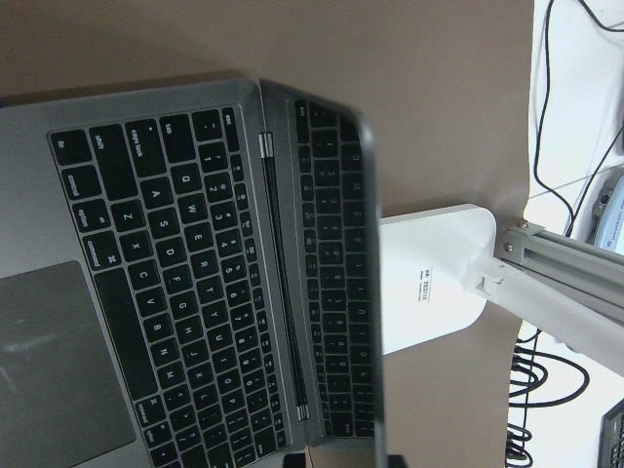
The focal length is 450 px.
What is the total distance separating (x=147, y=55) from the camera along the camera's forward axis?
0.822 ft

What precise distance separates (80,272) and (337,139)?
0.605 feet

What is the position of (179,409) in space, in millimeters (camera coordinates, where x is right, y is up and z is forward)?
(-93, -122, 318)

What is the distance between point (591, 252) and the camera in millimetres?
386

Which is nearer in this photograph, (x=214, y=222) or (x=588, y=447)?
(x=214, y=222)

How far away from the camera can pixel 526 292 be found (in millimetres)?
354

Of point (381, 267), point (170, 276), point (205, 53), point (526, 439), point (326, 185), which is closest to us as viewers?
point (205, 53)

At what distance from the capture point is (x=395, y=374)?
1.398 feet

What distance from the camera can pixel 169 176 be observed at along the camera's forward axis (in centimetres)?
27.2

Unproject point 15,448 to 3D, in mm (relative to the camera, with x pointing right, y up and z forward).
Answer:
(-181, -130, 273)

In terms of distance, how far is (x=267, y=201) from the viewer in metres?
0.31

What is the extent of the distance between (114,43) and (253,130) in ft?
0.29

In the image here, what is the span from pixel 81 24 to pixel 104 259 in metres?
0.13

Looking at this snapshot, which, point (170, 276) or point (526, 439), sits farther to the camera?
point (526, 439)

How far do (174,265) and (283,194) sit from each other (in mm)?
86

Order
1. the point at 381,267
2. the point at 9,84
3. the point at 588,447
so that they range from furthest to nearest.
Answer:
the point at 588,447
the point at 381,267
the point at 9,84

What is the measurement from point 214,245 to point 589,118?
23.12 inches

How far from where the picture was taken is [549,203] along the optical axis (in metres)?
0.64

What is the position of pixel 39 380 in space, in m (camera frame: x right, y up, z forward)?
(-0.163, -0.087, 0.269)

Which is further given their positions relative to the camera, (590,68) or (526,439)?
(526,439)

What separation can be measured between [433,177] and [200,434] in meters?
0.27

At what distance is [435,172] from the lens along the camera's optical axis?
0.38 meters

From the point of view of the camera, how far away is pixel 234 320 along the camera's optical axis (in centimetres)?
32.1
